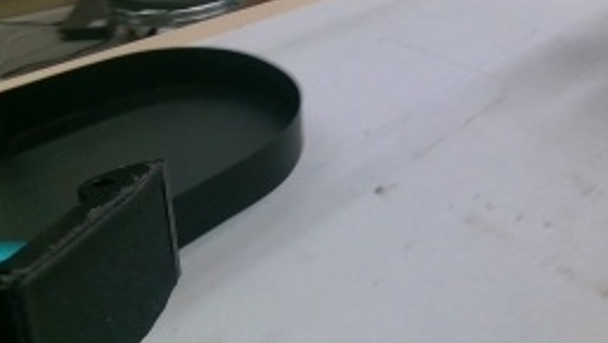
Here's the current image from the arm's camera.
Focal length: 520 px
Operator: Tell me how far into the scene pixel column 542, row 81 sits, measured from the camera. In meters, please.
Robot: About 0.373 meters
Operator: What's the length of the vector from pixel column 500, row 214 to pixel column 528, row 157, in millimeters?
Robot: About 60 millimeters
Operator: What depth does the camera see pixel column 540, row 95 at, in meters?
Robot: About 0.355 meters
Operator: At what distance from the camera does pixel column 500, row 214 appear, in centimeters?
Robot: About 25.7 centimeters
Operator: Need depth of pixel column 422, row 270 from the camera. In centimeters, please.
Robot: About 23.0 centimeters
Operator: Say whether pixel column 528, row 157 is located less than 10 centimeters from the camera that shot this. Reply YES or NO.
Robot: NO
